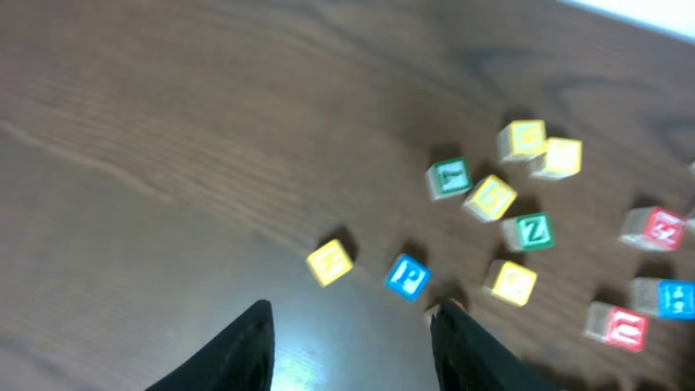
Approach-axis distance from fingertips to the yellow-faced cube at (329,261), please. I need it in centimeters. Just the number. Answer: 18.6
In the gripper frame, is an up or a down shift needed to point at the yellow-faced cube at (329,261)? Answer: down
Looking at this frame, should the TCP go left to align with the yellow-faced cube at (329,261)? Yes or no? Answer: yes
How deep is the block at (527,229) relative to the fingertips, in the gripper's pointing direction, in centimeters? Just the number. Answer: 19.6
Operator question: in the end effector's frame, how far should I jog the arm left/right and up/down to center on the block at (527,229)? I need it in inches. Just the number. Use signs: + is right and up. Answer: 6.2, -3.6
